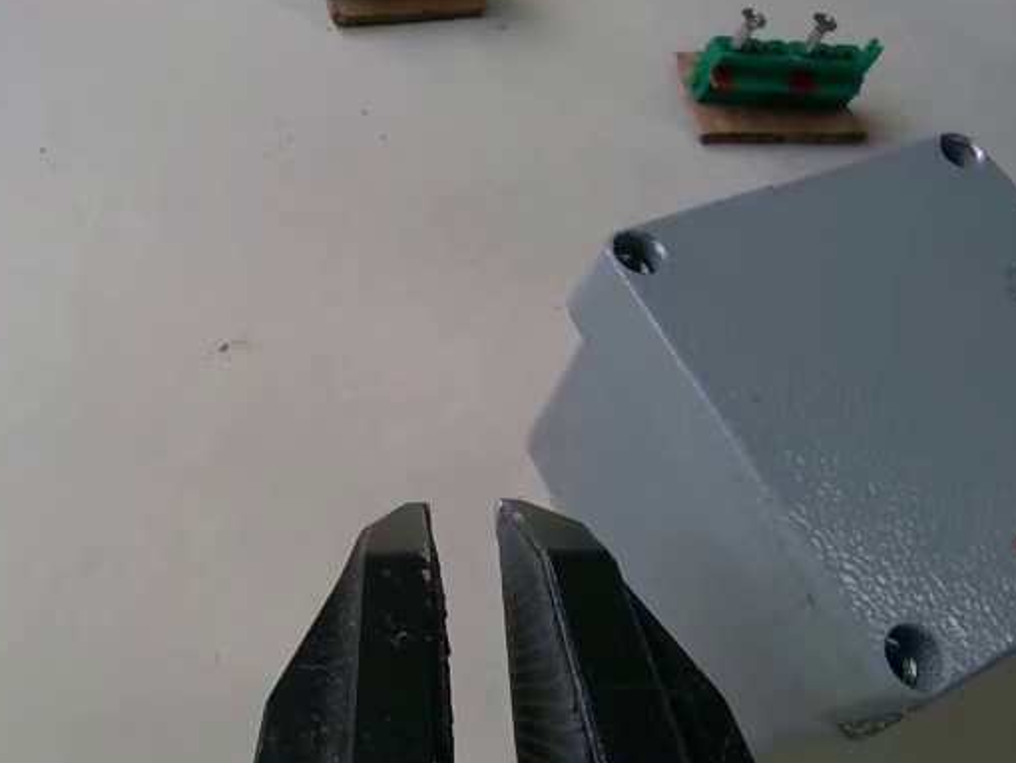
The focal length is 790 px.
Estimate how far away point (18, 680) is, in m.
0.13
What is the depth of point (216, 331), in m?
0.16
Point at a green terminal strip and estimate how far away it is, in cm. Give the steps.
Pixel: (760, 72)
Edges: (692, 71), (863, 74)
Apparent size = sqrt((863 - 692)**2 + (74 - 71)**2) = 171 px
True size ~ 4.6 cm
Depth = focal length * true size / apparent size = 790 * 4.6 / 171 = 21.3 cm
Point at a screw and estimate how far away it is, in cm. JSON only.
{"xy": [825, 26], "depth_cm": 19.5}
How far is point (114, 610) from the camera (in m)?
0.14
